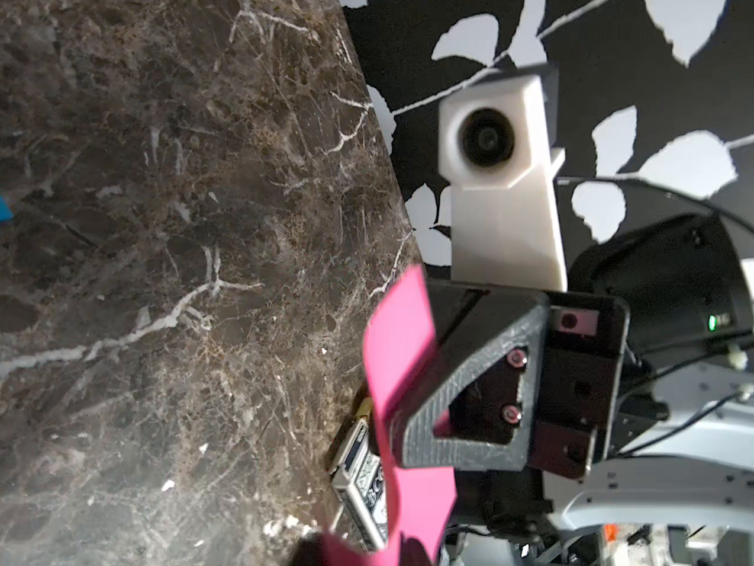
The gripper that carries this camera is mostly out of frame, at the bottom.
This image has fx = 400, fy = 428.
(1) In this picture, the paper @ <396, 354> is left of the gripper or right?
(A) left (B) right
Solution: (B)
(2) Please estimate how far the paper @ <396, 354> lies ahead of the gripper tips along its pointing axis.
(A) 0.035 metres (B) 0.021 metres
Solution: (A)
